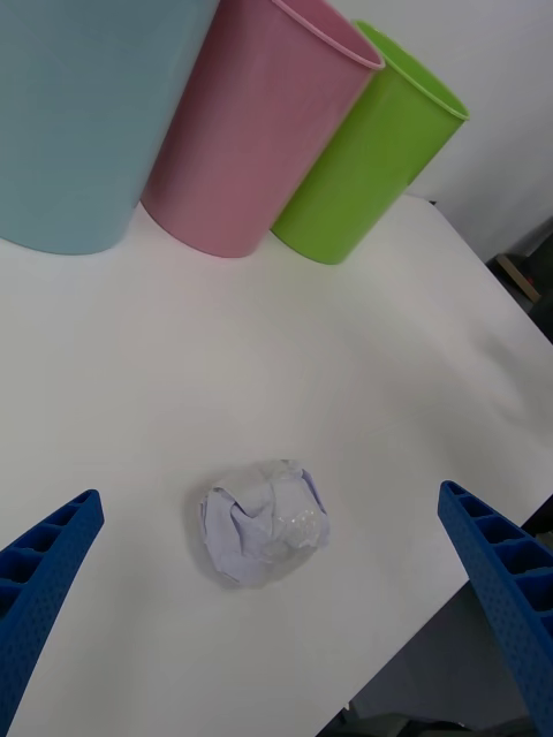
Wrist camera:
In terms of depth, which comes first from the camera: the point at (327,583) or the point at (468,335)?
(1) the point at (468,335)
(2) the point at (327,583)
Answer:
2
The point at (308,342) closer than the point at (243,364)?
(1) No
(2) Yes
Answer:
1
So how far away from us is the point at (308,286) in this picture?
(1) 1140 mm
(2) 549 mm
(3) 265 mm
Answer:
2
Which has the larger distance to the camera, the point at (416,499) or the point at (187,31)?
(1) the point at (416,499)
(2) the point at (187,31)
Answer:
1
Judging from the image, how far is the point at (308,286) from the point at (187,31)?
(1) 305 mm
(2) 435 mm
Answer:
1
